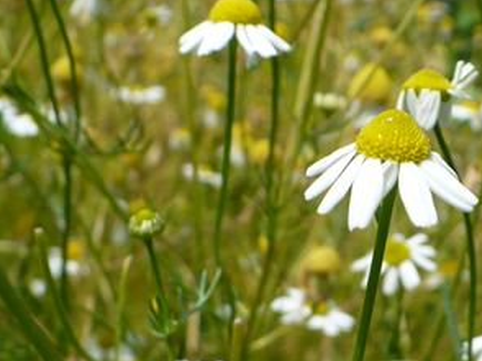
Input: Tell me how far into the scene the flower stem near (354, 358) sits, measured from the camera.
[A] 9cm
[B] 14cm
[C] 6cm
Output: [B]
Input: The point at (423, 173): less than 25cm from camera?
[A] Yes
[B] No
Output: [A]
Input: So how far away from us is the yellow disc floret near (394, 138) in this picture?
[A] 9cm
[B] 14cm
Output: [B]
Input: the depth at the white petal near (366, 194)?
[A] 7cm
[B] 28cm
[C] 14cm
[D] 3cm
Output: [C]
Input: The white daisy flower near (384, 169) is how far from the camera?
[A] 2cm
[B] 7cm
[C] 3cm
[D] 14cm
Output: [D]
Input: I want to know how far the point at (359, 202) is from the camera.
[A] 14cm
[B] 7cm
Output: [A]
